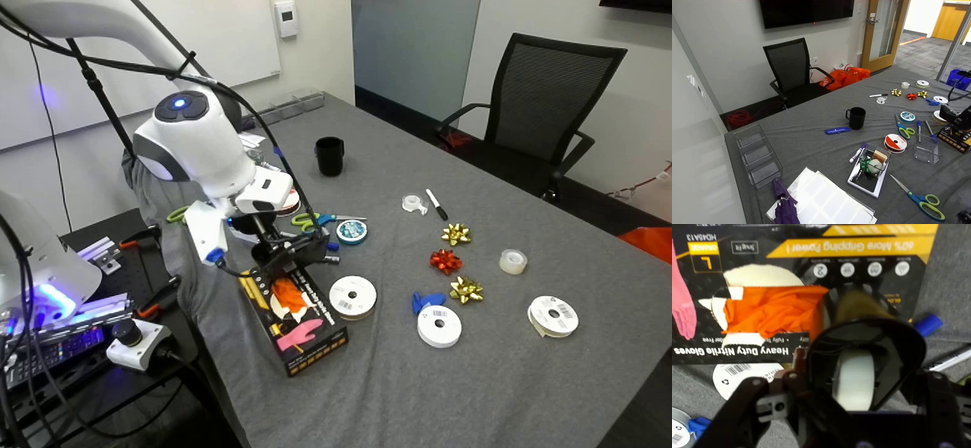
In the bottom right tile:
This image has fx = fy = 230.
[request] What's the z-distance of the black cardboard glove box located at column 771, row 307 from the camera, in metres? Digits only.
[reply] 0.20
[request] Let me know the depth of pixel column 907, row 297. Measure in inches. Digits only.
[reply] 8
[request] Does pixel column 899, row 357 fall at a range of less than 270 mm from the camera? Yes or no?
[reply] Yes.
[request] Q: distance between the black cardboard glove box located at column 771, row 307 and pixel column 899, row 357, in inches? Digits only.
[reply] 5
